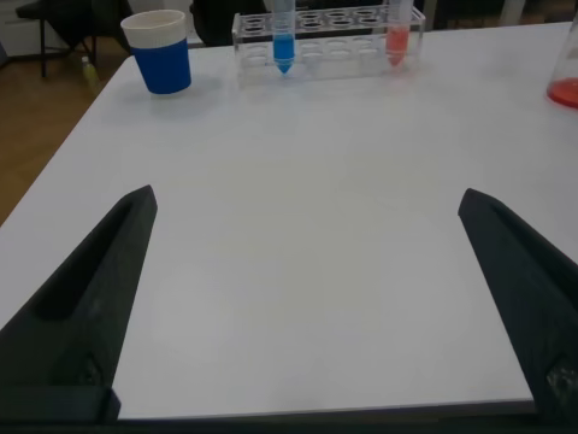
[request] Now determine: the surface at <538, 170> or the surface at <212, 244>, which is farther from the camera?
[reply] the surface at <538, 170>
[request] The blue-pigment test tube at <283, 35> or the surface at <64, 89>: which one is farther away from the camera?
[reply] the surface at <64, 89>
[request] Give the depth of the blue-and-white paper cup at <159, 51> relative to the camera.
[reply] approximately 459 mm
